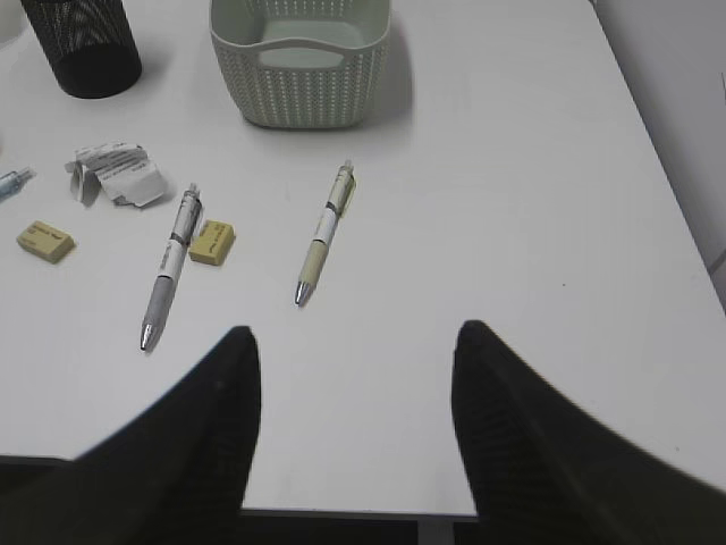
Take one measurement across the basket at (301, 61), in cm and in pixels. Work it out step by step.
Actual span ≈ 13.2 cm
Edges: (219, 64), (383, 64)
Apparent span = 383 − 219 = 164 px
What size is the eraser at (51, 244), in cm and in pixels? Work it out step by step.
Actual span ≈ 3.4 cm
Edges: (24, 231), (67, 252)
Apparent span = √((67 − 24)² + (252 − 231)²) = 48 px
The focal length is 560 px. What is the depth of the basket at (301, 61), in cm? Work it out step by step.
Distance = focal length × actual span ÷ apparent span = 560 × 13.2 ÷ 164 = 45.1 cm
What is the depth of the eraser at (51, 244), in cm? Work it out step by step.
Distance = focal length × actual span ÷ apparent span = 560 × 3.4 ÷ 48 = 39.7 cm
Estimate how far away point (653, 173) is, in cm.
48.2
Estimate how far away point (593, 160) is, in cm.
48.8
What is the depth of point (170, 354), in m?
0.36
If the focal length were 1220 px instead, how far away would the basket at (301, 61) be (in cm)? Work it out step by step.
Distance = focal length × actual span ÷ apparent span = 1220 × 13.2 ÷ 164 = 98.2 cm
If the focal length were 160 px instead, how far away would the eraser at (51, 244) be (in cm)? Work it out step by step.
Distance = focal length × actual span ÷ apparent span = 160 × 3.4 ÷ 48 = 11.3 cm
